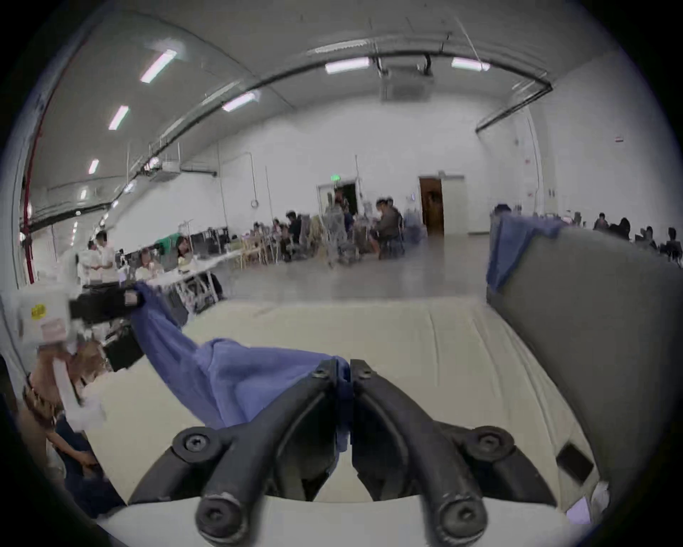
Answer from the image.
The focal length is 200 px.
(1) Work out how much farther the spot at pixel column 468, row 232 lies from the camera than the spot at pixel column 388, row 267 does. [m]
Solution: 2.41 m
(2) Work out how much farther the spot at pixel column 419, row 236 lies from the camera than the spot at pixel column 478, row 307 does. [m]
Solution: 4.57 m
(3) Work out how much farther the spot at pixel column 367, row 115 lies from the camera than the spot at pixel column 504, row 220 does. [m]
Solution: 4.70 m
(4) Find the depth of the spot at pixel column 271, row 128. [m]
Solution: 6.16 m
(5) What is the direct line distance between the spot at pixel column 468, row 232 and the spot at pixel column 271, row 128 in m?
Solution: 8.24 m
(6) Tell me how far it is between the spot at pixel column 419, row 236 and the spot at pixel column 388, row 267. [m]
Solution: 2.51 m
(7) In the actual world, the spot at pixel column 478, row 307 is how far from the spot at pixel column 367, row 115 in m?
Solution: 7.15 m
